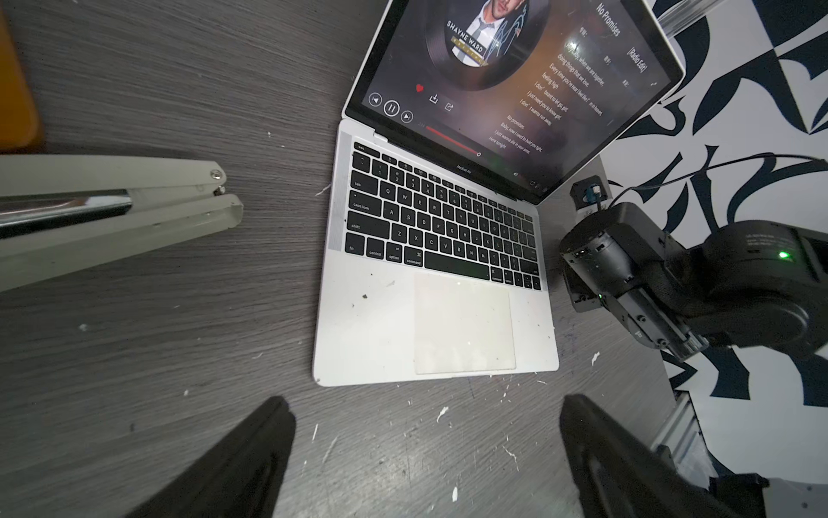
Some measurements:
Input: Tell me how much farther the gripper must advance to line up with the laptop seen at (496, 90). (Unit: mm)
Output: 242
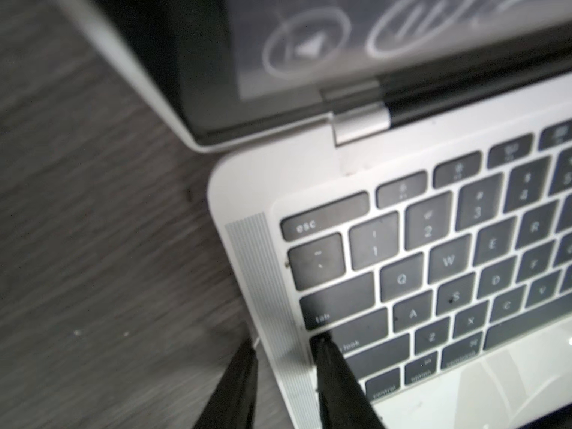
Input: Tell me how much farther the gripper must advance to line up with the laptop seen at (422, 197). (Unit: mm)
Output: 7
